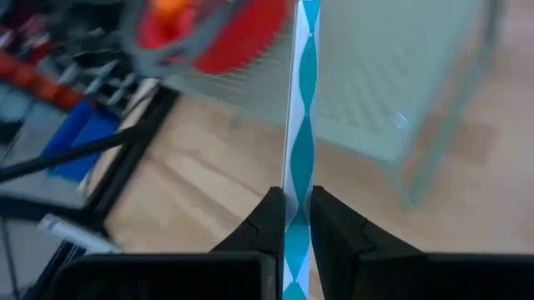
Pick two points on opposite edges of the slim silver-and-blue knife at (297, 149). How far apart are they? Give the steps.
Physical size ≈ 1.1 cm
Opposite edges: (286, 149), (314, 150)
Apparent size = sqrt((314 - 286)^2 + (150 - 149)^2) = 28 px
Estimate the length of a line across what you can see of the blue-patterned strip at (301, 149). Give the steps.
Physical size ≈ 1.1 cm
Opposite edges: (286, 149), (314, 150)
Apparent size = sqrt((314 - 286)^2 + (150 - 149)^2) = 28 px
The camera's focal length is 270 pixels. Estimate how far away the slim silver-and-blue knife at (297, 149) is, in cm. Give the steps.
Distance from the camera = focal length * physical size / apparent size = 270 * 1.1 / 28 = 10.6 cm
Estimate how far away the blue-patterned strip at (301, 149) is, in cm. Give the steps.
Distance from the camera = focal length * physical size / apparent size = 270 * 1.1 / 28 = 10.6 cm
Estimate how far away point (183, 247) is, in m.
0.441
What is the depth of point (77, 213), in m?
0.545
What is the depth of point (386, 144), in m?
0.182
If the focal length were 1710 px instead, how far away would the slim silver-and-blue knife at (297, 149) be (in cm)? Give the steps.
Distance from the camera = focal length * physical size / apparent size = 1710 * 1.1 / 28 = 67.2 cm
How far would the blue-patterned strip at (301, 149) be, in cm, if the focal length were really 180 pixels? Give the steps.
Distance from the camera = focal length * physical size / apparent size = 180 * 1.1 / 28 = 7.1 cm
